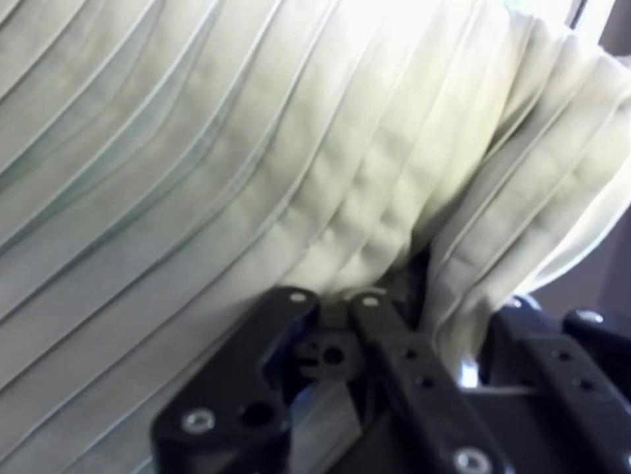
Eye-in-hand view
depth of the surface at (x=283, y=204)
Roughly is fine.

14 cm

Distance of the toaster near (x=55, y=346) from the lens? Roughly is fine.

I can't tell, because I don't see any toaster.

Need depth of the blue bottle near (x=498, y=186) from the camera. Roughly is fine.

I don't see any blue bottle in this image.

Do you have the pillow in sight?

yes

